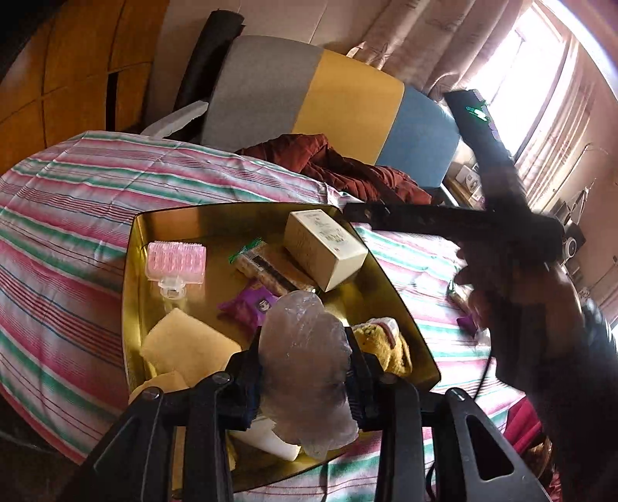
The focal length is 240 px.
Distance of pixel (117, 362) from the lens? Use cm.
The depth is 16.3 cm.
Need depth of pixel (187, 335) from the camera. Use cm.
Looks like 17.2 cm.
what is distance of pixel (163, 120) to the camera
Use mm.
That's 541 mm.
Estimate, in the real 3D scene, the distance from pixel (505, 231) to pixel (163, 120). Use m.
Best guess: 0.840 m.
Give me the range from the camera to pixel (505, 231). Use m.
It's roughly 0.095 m from the lens.
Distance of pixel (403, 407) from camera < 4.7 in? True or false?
true
